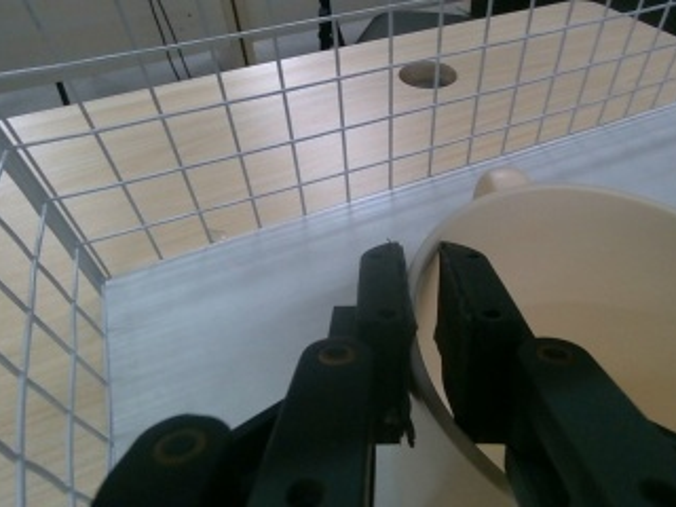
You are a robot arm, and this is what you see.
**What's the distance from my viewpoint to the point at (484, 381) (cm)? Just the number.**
7.6

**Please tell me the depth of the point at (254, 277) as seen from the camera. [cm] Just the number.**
22.0

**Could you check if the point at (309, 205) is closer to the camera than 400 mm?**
yep

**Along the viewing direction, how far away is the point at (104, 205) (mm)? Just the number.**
290

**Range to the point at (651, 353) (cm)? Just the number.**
14.6

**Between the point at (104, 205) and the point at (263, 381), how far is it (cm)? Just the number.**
17.4

